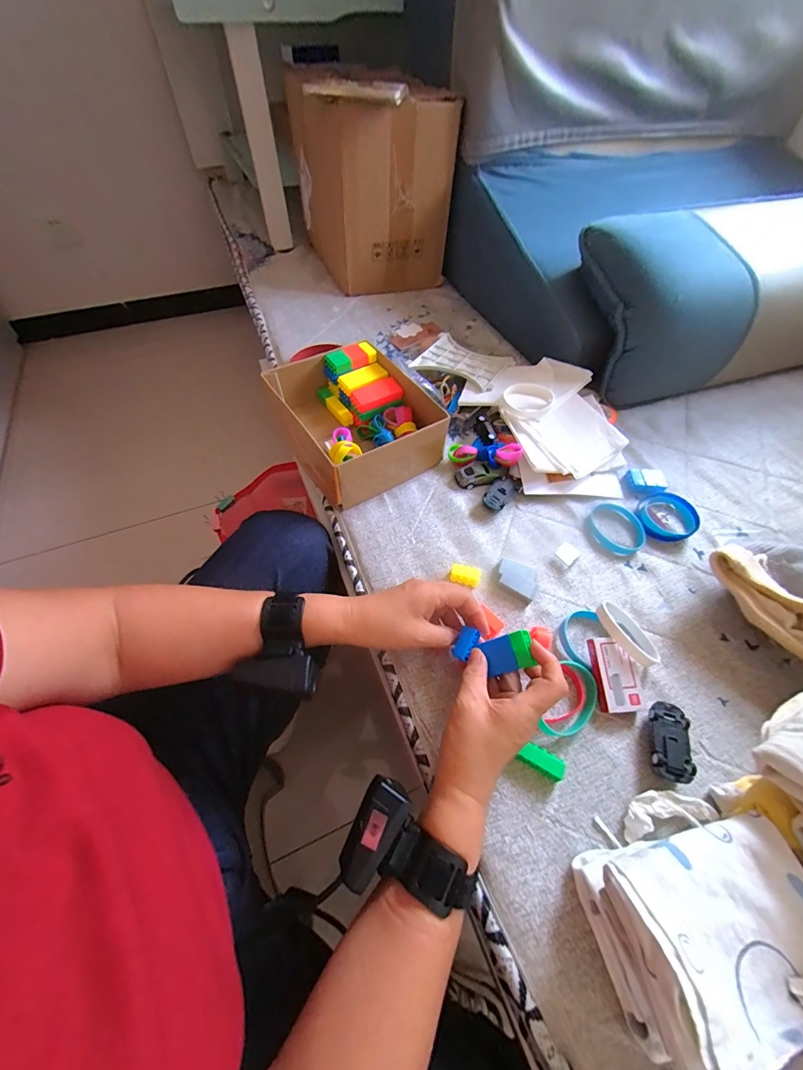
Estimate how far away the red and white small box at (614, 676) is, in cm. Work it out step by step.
Edges: (607, 637), (621, 714)
Physical size ≈ 7.6 cm
Size in pixels = sqrt((621 - 607)^2 + (714 - 637)^2) = 78 px
Focal length ≈ 400 px
Depth = focal length * physical size / size in pixels = 400 * 7.6 / 78 = 39.0 cm
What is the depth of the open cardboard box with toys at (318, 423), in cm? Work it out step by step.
Edges: (306, 358), (375, 497)
Physical size ≈ 21.6 cm
Size in pixels = sqrt((375 - 306)^2 + (497 - 358)^2) = 155 px
Depth = focal length * physical size / size in pixels = 400 * 21.6 / 155 = 55.7 cm
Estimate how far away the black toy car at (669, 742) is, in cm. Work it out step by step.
Edges: (668, 703), (675, 783)
Physical size ≈ 7.3 cm
Size in pixels = sqrt((675 - 668)^2 + (783 - 703)^2) = 80 px
Depth = focal length * physical size / size in pixels = 400 * 7.3 / 80 = 36.5 cm
